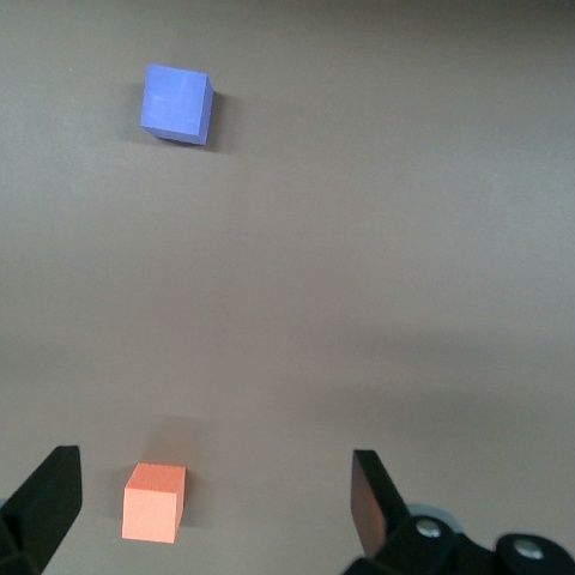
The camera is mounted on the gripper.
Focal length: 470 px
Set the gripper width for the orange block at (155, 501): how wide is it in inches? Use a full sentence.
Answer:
From the image, the width of the orange block at (155, 501) is estimated at 2.7 in.
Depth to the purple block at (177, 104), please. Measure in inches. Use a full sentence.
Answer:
The distance from the camera to the purple block at (177, 104) comes out to 18.0 in.
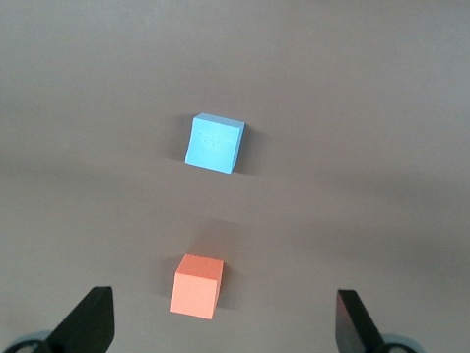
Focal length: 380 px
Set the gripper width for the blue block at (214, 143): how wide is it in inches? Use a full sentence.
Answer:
From the image, the width of the blue block at (214, 143) is estimated at 2.5 in.
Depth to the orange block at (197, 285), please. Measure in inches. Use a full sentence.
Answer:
The distance from the camera to the orange block at (197, 285) comes out to 21.0 in.
